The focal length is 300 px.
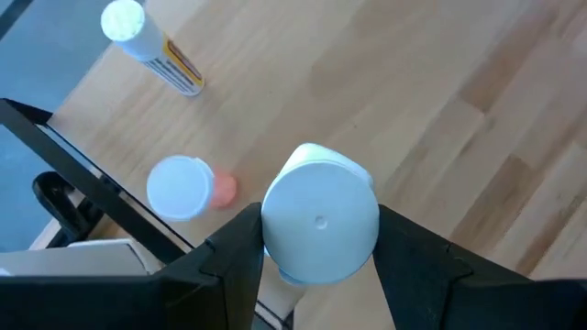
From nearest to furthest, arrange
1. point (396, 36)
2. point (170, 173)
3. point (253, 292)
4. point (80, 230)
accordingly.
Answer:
1. point (253, 292)
2. point (170, 173)
3. point (396, 36)
4. point (80, 230)

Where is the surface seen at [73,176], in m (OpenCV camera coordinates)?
(-0.116, 0.005, 0.154)

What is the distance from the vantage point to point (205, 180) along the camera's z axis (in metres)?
0.12

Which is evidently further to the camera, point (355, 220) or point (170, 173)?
point (170, 173)

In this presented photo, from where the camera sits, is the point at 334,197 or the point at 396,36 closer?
the point at 334,197

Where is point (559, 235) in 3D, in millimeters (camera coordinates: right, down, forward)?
(274, 70, 306)

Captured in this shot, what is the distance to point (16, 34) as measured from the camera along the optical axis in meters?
1.28

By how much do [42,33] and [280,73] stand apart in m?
1.62

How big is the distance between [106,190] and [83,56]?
1453 mm

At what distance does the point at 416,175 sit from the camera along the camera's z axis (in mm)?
319

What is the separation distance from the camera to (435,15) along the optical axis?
0.17 meters

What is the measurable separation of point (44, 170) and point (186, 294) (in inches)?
62.02

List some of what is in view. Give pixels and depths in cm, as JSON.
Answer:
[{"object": "white-capped bottle", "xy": [320, 223], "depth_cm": 9.2}, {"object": "pink bottle", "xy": [188, 187], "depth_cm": 12.0}, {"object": "slim yellow-striped tube", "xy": [150, 41], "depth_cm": 12.4}]

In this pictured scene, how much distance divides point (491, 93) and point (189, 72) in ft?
1.04

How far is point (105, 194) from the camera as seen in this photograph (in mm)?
152

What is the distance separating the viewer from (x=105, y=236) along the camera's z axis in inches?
13.05

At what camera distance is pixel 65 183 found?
0.33 m

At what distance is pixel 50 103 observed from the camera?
1248 mm
